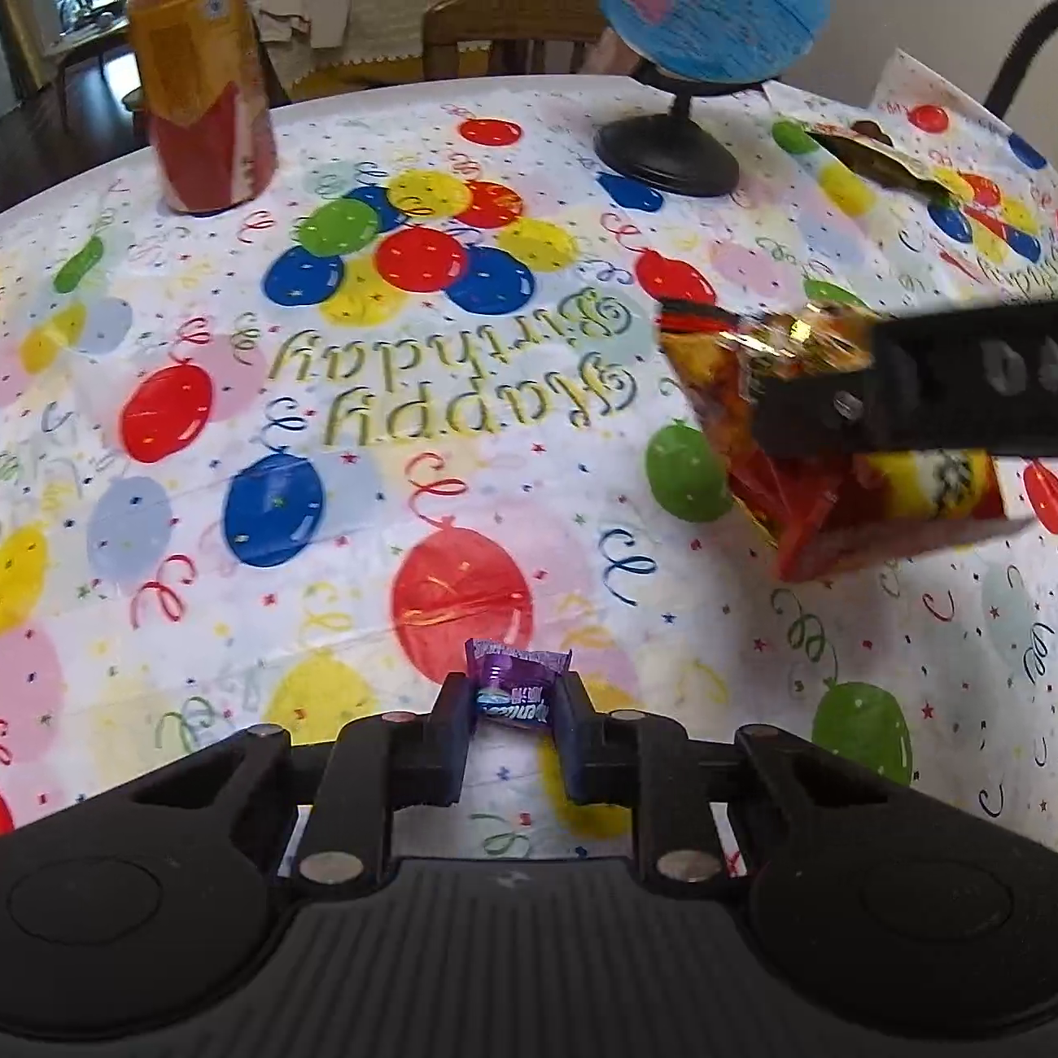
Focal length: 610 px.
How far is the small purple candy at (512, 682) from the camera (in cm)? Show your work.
Real size ≈ 2.0 cm
Opposite edges: (506, 726), (518, 650)
Size in the image = sqrt((518 - 506)^2 + (726 - 650)^2) = 77 px
Depth = focal length * real size / size in the image = 610 * 2.0 / 77 = 15.8 cm
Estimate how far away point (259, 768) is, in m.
0.08
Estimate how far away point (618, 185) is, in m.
0.31
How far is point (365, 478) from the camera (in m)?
0.21
